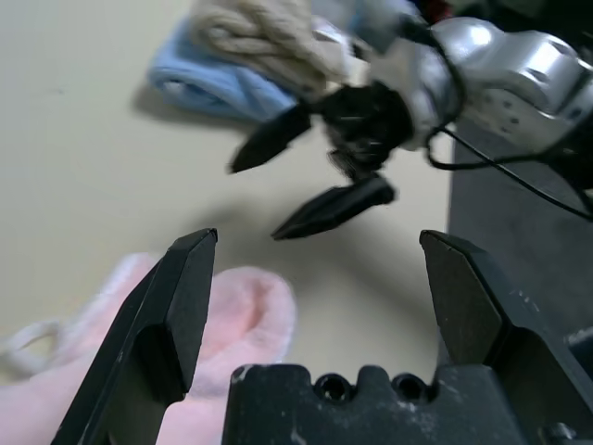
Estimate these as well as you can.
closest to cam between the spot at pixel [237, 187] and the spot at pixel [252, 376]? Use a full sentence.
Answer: Looking at the spot at pixel [237, 187] and the spot at pixel [252, 376], the camera sits closer to the spot at pixel [252, 376].
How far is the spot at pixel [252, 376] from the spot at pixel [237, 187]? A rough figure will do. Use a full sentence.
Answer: The direct distance between the spot at pixel [252, 376] and the spot at pixel [237, 187] works out to 289 millimeters.
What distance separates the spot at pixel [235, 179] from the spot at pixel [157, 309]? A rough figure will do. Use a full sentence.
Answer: A string stretched from the spot at pixel [235, 179] to the spot at pixel [157, 309] would measure 276 millimeters.
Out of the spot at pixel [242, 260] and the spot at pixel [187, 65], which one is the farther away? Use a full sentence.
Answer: When the spot at pixel [242, 260] and the spot at pixel [187, 65] are compared by camera distance, the farther is the spot at pixel [187, 65].
